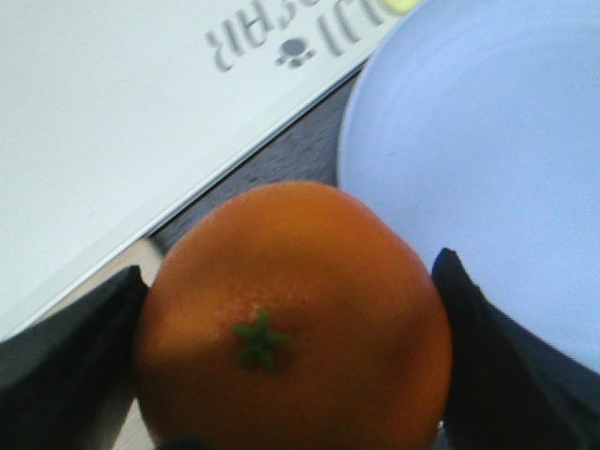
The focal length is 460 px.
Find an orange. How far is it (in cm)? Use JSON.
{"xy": [292, 272], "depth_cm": 8.7}
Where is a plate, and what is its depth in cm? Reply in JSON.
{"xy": [470, 140], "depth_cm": 23.2}
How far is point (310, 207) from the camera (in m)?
0.100
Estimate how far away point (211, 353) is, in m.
0.083
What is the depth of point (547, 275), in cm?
20.6
